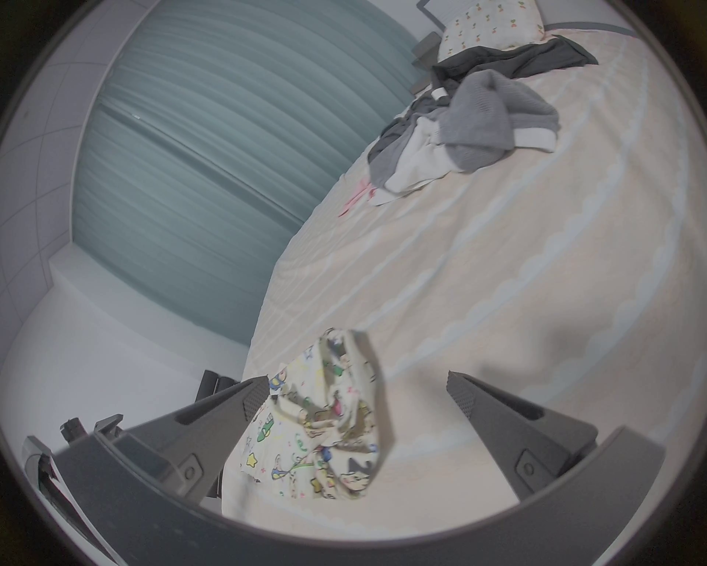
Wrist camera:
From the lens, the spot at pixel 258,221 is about 135.8 centimeters away.
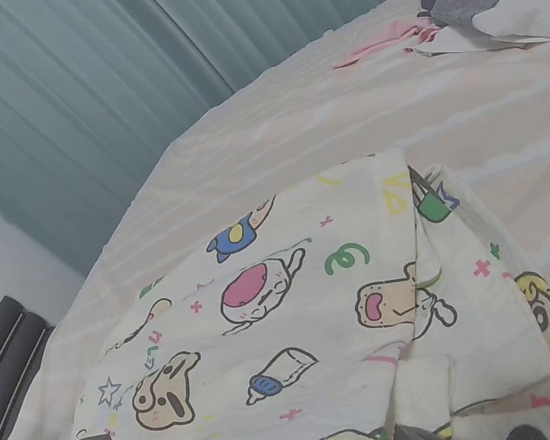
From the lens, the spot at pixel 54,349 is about 42.8 centimeters away.
